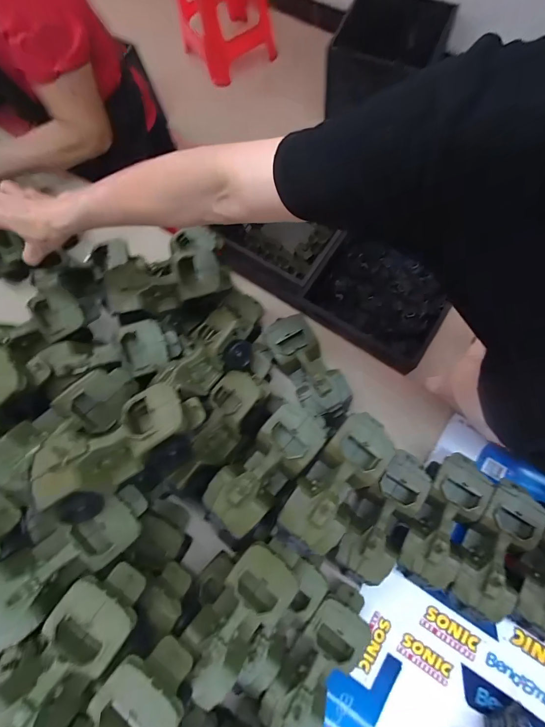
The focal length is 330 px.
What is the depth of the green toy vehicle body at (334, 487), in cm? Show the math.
Endpoints: (376, 420), (298, 544)
Real span ≈ 19.0 cm
Apparent span = √((376 − 298)² + (544 − 420)²) = 146 px
Distance from the camera = focal length × real span ÷ apparent span = 330 × 19.0 ÷ 146 = 42.9 cm
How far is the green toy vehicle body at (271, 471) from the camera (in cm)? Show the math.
Endpoints: (311, 413), (218, 525)
Real span ≈ 19.5 cm
Apparent span = √((311 − 218)² + (525 − 413)²) = 146 px
Distance from the camera = focal length × real span ÷ apparent span = 330 × 19.5 ÷ 146 = 44.1 cm
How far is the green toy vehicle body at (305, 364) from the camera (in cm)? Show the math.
Endpoints: (275, 321), (342, 419)
Real span ≈ 20.2 cm
Apparent span = √((342 − 275)² + (419 − 321)²) = 119 px
Distance from the camera = focal length × real span ÷ apparent span = 330 × 20.2 ÷ 119 = 56.0 cm
